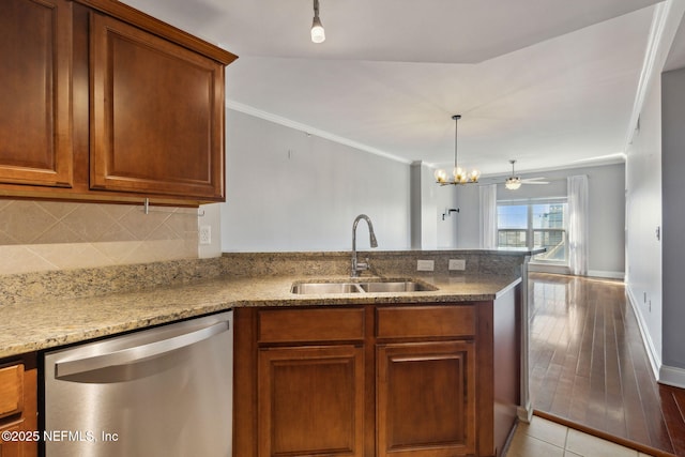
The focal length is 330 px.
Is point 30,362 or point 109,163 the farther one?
point 109,163

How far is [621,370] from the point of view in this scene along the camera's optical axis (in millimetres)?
2791

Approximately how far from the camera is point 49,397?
1.04 metres

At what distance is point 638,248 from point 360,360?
448cm

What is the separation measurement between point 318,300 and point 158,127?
1.11 m

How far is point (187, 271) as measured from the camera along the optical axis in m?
2.01

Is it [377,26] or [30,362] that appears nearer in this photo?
[30,362]

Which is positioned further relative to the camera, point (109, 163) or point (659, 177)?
point (659, 177)

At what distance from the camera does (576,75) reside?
3.12 metres

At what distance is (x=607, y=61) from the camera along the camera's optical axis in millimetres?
2873

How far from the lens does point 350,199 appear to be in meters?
5.53

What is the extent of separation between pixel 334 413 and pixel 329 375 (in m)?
0.19

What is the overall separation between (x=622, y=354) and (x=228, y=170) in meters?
4.29

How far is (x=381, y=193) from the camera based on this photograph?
629 cm

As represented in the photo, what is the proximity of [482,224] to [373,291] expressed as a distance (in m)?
7.67

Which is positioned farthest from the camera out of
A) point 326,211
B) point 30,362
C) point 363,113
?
point 326,211

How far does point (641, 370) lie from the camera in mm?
2787

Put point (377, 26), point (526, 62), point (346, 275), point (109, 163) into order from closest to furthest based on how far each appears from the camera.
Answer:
point (109, 163) → point (377, 26) → point (346, 275) → point (526, 62)

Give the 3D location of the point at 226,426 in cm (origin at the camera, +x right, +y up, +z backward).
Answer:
(-52, -88, -149)

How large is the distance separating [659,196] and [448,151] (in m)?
3.72

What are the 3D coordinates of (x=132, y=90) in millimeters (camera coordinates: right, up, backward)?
(-943, 619, -1502)

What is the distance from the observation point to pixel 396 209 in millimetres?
6746

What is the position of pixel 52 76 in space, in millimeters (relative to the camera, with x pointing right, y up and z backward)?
(-1118, 587, -1293)
